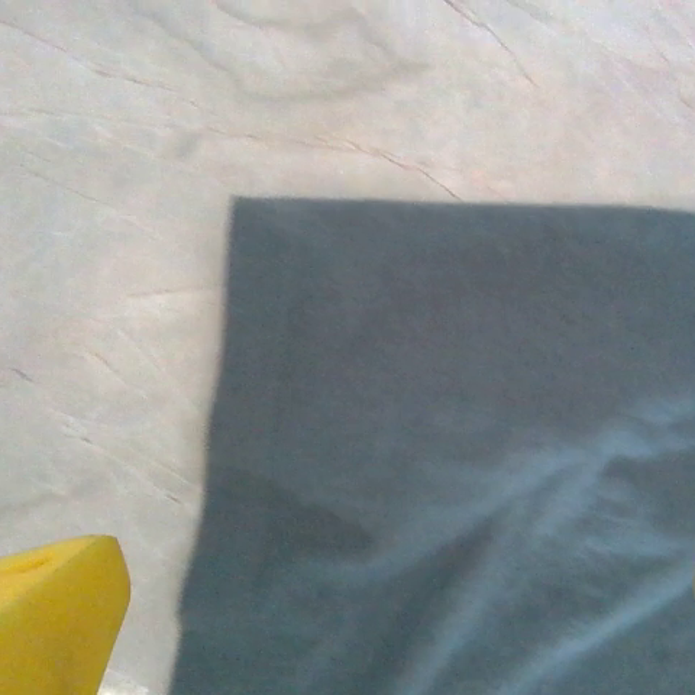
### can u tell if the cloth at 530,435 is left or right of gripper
I'm going with right.

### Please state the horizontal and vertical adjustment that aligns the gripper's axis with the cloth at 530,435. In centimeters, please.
It's 4.4 centimeters right and 4.3 centimeters down.

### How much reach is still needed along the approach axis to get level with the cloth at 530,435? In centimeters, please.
The cloth at 530,435 is 9.9 centimeters ahead.

